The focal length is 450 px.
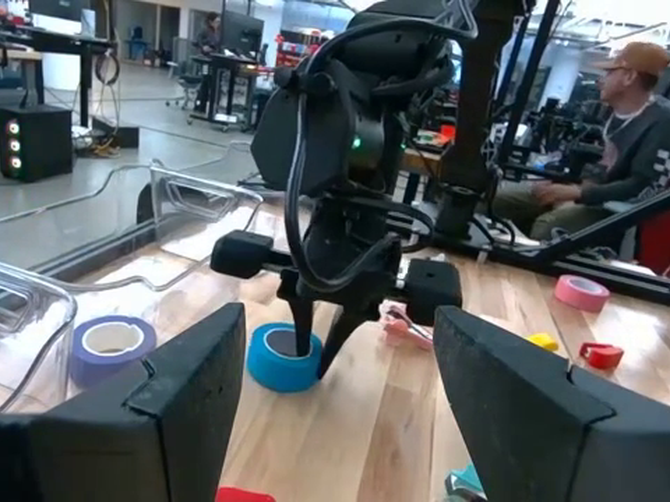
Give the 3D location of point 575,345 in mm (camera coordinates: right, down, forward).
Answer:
(272, 107, 530)

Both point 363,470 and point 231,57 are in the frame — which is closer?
point 363,470

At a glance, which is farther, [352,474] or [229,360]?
[352,474]

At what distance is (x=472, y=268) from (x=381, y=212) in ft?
1.353

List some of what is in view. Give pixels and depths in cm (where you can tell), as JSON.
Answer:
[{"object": "blue tape roll", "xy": [279, 357], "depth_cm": 34.7}, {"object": "purple roll", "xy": [115, 346], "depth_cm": 32.0}, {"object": "person", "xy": [634, 119]}]

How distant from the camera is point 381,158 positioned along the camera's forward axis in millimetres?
311

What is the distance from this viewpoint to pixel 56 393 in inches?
11.84

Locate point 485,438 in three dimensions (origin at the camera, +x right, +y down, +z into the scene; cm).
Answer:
(2.8, 3.5, 8.6)

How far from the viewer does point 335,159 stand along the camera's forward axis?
254 millimetres

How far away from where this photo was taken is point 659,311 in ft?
2.248

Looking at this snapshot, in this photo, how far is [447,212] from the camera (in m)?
0.738

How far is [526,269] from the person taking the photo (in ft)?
2.429

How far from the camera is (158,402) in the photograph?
0.060m

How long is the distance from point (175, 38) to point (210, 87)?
2.067 ft

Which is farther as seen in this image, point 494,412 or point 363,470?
point 363,470

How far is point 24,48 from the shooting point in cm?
328.2

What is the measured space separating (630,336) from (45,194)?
3.468 meters

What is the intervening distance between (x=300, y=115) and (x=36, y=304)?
18.9 centimetres
